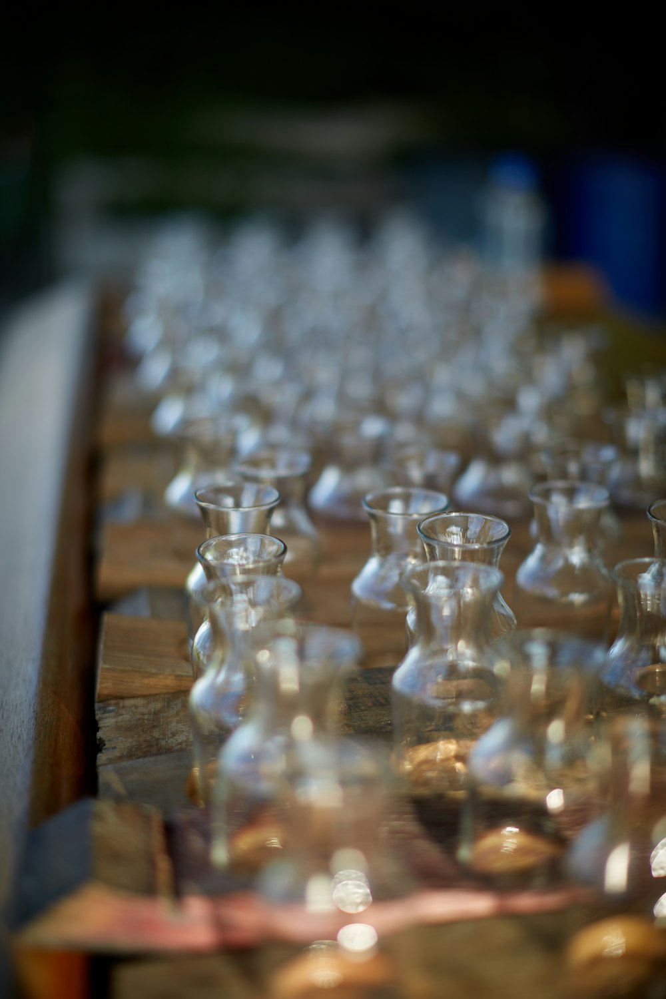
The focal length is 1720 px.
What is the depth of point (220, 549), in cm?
74.4
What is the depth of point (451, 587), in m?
0.687
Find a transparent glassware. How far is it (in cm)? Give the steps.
Pixel: (445, 685)
Opposite edges: (433, 837), (457, 561)
Size in the image = √((457 − 433)² + (837 − 561)²) = 277 px
True size ≈ 11.0 cm
Distance = focal length × true size ÷ size in the image = 1720 × 11.0 ÷ 277 = 68.3 cm
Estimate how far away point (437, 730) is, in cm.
68.8
